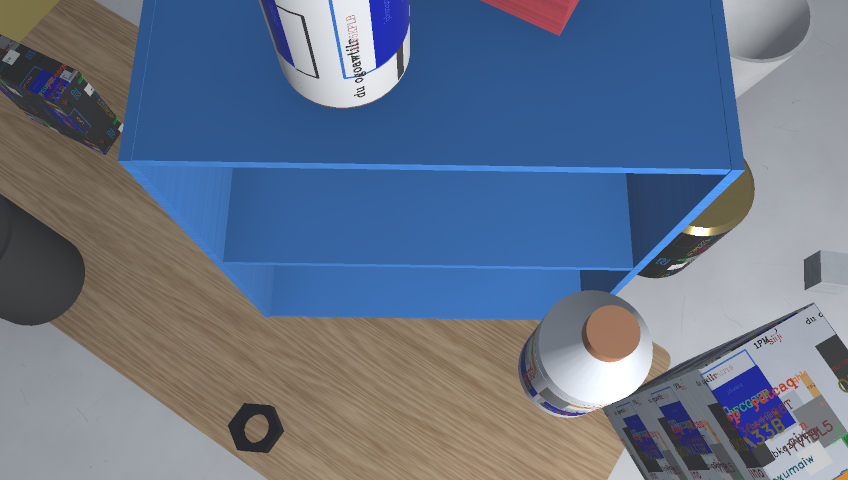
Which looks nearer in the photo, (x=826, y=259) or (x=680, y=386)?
(x=680, y=386)

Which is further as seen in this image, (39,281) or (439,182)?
(39,281)

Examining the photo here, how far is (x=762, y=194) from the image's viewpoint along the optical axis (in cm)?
58.9

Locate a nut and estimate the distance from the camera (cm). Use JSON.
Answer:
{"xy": [242, 420], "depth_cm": 51.7}

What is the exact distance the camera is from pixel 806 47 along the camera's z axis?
24.86 inches

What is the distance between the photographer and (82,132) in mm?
558

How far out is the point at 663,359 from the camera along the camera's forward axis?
545mm

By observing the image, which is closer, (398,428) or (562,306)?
(562,306)

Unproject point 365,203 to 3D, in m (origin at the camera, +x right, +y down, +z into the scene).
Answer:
(-0.034, -0.021, 0.429)

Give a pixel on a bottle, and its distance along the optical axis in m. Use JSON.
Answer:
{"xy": [585, 354], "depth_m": 0.421}

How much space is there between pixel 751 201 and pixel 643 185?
115 mm

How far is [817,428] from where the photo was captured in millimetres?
338

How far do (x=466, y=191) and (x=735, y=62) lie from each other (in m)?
0.240

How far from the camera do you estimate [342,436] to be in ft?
1.729

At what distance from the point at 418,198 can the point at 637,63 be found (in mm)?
166

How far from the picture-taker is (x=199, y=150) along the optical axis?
0.287 m

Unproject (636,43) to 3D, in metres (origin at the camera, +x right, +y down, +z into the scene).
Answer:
(0.088, -0.081, 0.303)

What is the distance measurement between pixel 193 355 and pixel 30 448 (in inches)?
5.07

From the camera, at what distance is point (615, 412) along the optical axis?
19.93 inches
